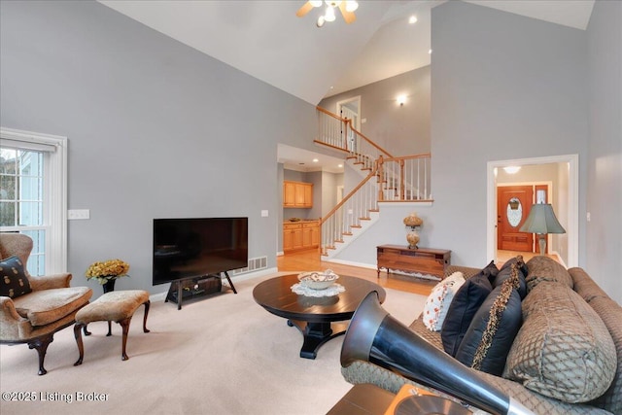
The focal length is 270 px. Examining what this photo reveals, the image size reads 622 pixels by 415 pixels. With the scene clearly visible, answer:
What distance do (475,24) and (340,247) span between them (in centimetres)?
482

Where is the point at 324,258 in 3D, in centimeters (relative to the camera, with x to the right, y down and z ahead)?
(31, 121, 643)

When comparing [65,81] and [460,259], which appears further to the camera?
[460,259]

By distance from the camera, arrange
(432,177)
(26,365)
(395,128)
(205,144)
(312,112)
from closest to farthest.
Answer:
(26,365)
(205,144)
(432,177)
(312,112)
(395,128)

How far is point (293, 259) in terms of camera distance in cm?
657

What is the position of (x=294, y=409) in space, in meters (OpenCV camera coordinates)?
(-0.10, 1.29, 1.71)

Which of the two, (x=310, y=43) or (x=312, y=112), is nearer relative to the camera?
(x=310, y=43)

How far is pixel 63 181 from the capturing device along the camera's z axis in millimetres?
2959

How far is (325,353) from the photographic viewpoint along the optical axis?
237 cm

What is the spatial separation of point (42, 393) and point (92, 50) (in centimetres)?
347

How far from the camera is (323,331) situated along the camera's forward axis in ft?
8.26

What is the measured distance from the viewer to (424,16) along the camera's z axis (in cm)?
535

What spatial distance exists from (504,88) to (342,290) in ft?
14.0

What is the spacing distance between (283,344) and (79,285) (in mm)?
2499

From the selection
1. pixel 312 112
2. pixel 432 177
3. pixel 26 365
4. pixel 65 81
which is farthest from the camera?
pixel 312 112

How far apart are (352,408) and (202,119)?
4.28 meters

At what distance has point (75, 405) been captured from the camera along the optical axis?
1740 mm

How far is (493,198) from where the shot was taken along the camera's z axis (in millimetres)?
4398

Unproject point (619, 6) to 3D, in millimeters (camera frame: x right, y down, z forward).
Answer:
(2478, -1615, 2150)

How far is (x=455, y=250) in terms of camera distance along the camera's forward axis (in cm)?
475

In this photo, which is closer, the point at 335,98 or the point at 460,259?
the point at 460,259

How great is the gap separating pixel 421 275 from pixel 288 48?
480 centimetres

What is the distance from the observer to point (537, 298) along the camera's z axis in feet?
3.95
